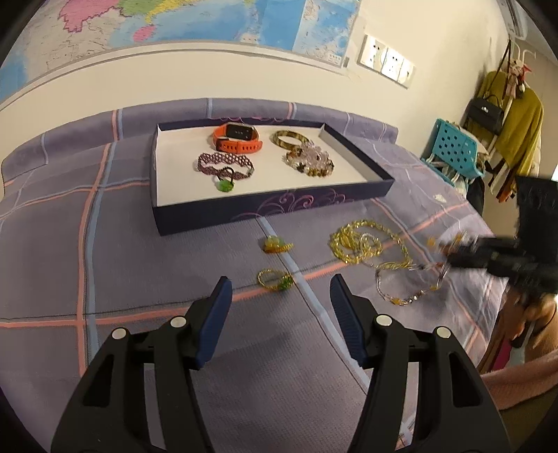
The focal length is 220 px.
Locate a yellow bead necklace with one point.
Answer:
(362, 244)

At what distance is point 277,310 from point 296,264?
0.045 meters

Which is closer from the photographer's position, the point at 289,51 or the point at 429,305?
the point at 429,305

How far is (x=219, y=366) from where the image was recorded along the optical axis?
104 mm

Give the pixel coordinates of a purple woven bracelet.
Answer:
(226, 160)

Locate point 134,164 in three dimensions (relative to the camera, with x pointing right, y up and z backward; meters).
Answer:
(-0.181, 0.075, -0.214)

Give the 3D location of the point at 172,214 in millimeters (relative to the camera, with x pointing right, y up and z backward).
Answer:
(-83, 8, -150)

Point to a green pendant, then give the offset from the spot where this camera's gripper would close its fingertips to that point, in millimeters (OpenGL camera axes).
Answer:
(225,184), offset (-56, 76, -80)

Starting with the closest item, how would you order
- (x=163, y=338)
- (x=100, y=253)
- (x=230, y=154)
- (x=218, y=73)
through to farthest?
(x=163, y=338)
(x=100, y=253)
(x=230, y=154)
(x=218, y=73)

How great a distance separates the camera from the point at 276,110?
1.253ft

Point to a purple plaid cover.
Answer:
(105,244)

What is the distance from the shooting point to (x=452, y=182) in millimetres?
695

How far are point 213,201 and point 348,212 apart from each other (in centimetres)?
15.4

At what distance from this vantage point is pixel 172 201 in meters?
0.187

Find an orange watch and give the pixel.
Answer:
(237, 137)

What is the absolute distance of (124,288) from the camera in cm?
11.9

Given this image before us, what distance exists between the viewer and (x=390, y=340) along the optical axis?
61mm

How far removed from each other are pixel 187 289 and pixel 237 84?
1.194ft

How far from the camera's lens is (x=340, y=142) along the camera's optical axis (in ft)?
1.148

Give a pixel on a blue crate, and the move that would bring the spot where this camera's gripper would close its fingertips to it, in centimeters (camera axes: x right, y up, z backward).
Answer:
[453,150], offset (74.3, 35.5, -52.2)

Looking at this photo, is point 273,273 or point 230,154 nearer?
point 273,273

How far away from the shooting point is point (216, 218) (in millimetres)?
175

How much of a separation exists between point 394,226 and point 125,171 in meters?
0.338
